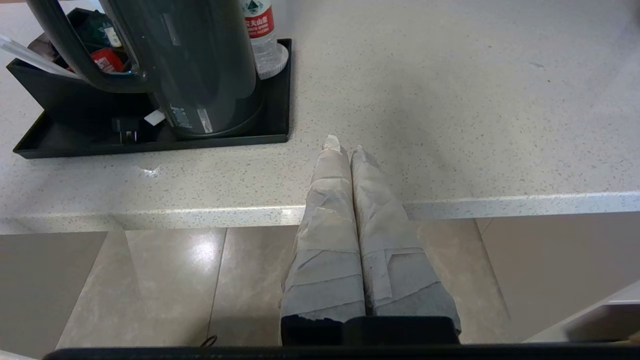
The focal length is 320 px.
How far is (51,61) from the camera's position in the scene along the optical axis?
395 mm

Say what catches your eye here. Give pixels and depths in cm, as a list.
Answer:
- plug (125, 130): 40.1 cm
- little white saucer (273, 65): 47.4 cm

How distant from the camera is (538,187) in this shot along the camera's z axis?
342 millimetres

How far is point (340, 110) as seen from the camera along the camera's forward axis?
1.387 feet

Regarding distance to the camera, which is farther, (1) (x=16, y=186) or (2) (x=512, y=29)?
(2) (x=512, y=29)

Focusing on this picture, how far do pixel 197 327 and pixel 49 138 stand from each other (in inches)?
34.46

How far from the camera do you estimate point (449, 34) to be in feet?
1.72

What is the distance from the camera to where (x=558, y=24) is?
20.53 inches

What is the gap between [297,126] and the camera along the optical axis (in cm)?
40.8

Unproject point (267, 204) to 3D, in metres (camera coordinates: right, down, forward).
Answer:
(-0.058, 0.025, 0.337)

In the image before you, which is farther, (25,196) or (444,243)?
(444,243)

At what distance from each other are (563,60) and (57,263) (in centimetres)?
143.3

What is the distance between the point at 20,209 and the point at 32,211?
0.01m

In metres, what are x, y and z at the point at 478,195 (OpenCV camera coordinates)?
(0.164, 0.015, 0.336)

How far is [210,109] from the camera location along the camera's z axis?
36.8 cm

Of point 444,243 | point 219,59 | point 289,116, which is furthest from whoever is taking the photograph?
point 444,243

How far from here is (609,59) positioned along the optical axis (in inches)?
18.24

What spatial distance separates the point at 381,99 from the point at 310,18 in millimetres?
261
